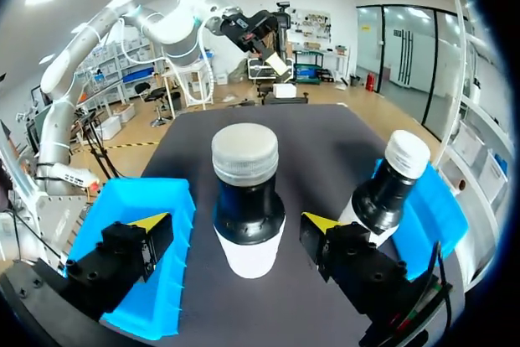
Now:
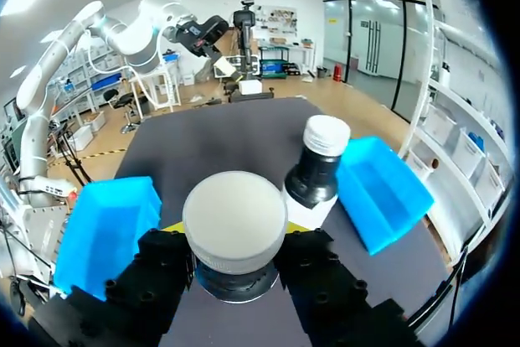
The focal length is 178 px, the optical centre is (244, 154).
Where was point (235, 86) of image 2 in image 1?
[269, 89]
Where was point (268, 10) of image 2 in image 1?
[302, 14]
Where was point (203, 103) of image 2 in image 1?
[237, 103]
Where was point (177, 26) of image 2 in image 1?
[224, 17]
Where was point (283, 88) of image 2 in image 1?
[317, 94]
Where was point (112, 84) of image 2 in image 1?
[144, 77]
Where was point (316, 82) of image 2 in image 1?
[349, 90]
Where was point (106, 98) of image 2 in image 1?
[137, 91]
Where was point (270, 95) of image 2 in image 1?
[303, 100]
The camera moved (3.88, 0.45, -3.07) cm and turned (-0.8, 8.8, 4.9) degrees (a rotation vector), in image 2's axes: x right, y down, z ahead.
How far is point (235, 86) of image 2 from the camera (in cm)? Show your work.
In image 1: (269, 89)
Lens distortion: small
Without the rotation = (269, 89) rotated by (0.8, -8.8, -4.9) degrees = (236, 86)
Parallax in x = 236 − 235 = 1 px, too small to triangulate
Estimated depth ≈ 282.6 cm
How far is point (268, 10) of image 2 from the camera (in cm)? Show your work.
In image 1: (302, 14)
Lens distortion: too large to triangulate
Estimated depth ≈ 315.9 cm
